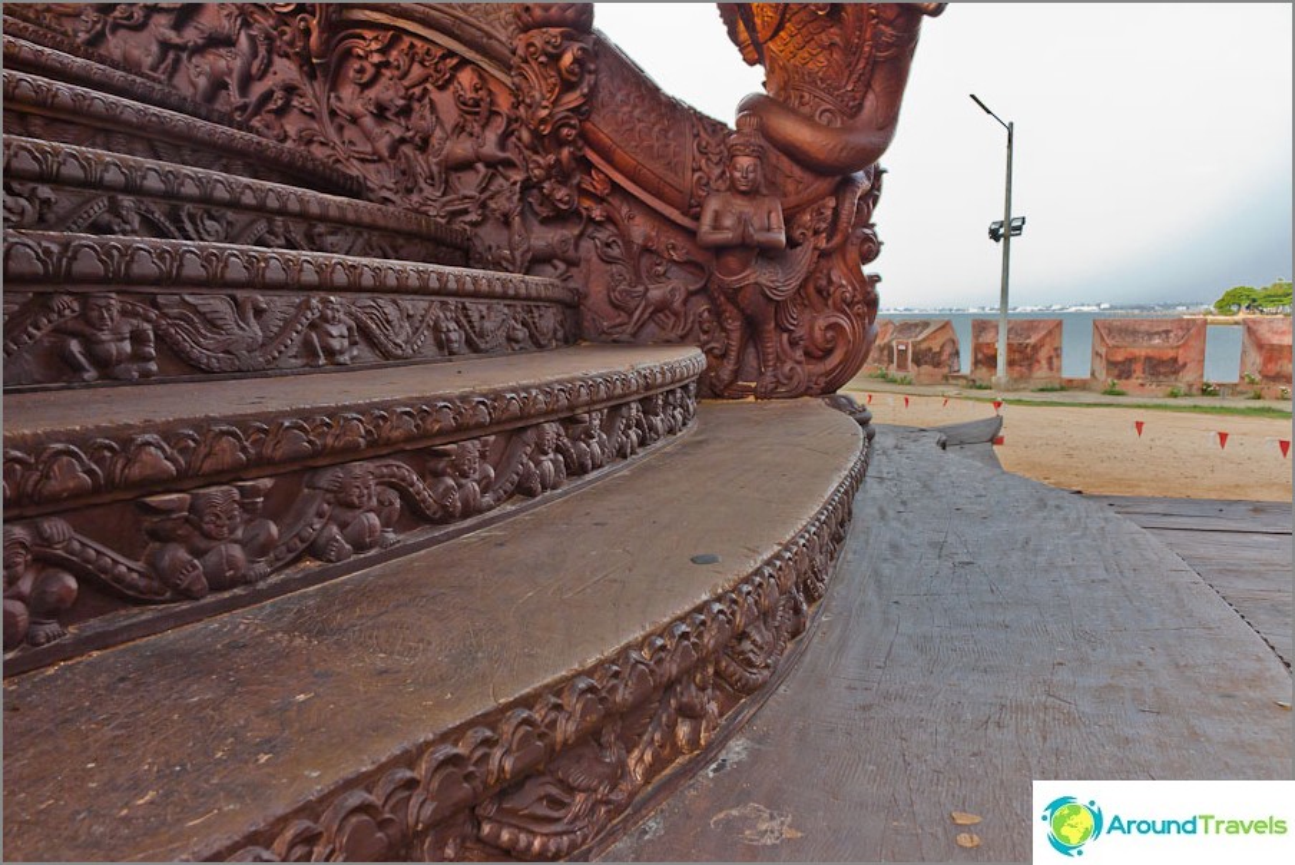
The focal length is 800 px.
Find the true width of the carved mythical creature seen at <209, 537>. 16 cm.
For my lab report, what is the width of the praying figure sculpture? 31 cm.
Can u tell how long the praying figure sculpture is 87 cm.
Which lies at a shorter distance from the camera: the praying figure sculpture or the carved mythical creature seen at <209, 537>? The carved mythical creature.
